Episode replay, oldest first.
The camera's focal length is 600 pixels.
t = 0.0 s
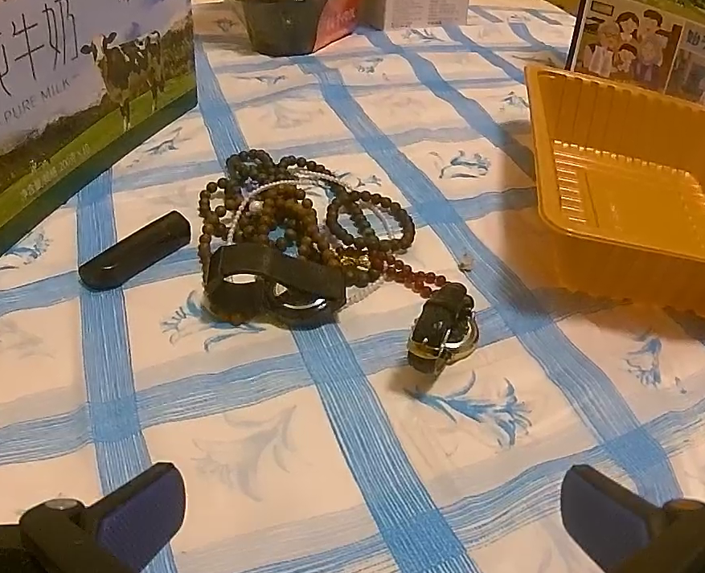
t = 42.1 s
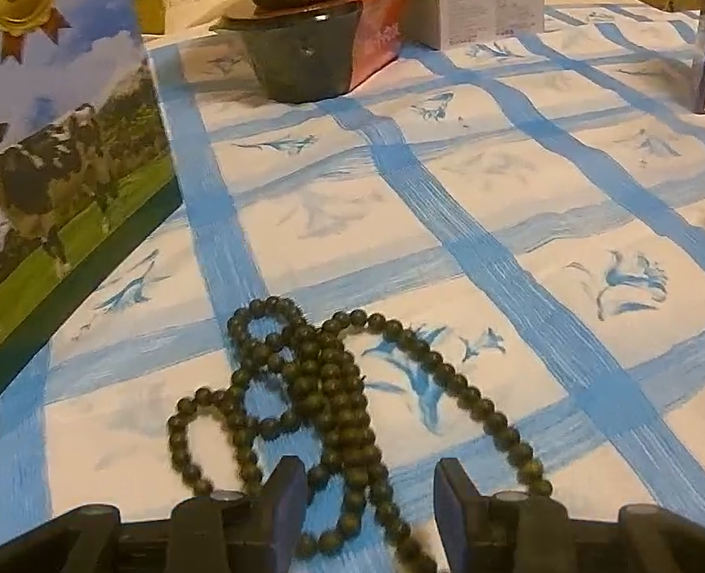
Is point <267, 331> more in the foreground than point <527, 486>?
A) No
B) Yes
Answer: A
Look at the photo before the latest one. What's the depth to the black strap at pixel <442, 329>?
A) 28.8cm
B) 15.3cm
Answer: A
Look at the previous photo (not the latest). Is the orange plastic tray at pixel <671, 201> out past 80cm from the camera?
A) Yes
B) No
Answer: B
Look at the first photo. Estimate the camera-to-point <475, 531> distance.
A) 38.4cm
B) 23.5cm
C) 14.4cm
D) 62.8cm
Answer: B
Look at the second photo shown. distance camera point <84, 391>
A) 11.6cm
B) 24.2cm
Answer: B
